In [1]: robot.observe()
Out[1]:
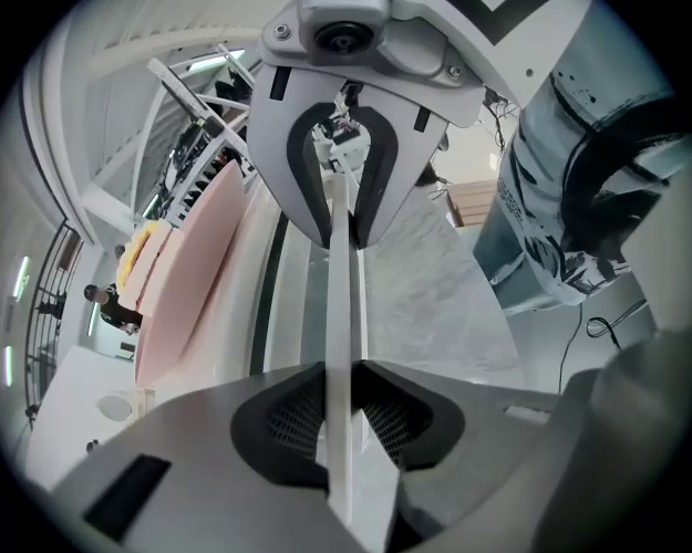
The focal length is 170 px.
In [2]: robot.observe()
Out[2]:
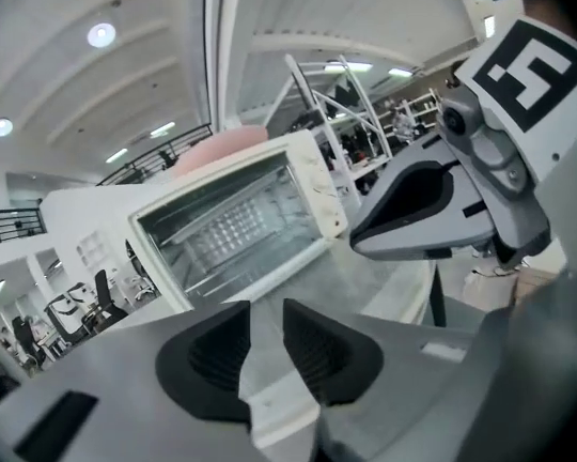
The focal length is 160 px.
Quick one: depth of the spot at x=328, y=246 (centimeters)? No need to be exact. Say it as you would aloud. thirty-eight centimetres
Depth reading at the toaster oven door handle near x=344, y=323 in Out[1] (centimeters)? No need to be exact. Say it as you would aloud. ten centimetres
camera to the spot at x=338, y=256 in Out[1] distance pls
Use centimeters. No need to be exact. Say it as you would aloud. twelve centimetres
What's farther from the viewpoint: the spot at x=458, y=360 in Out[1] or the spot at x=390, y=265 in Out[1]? the spot at x=390, y=265 in Out[1]
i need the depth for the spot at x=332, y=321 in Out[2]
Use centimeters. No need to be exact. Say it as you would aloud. eight centimetres
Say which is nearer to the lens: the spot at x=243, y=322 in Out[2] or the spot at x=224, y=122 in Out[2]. the spot at x=243, y=322 in Out[2]
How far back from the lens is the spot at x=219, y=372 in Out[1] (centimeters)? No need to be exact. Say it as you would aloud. ten centimetres
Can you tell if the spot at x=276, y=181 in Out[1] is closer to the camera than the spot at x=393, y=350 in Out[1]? yes
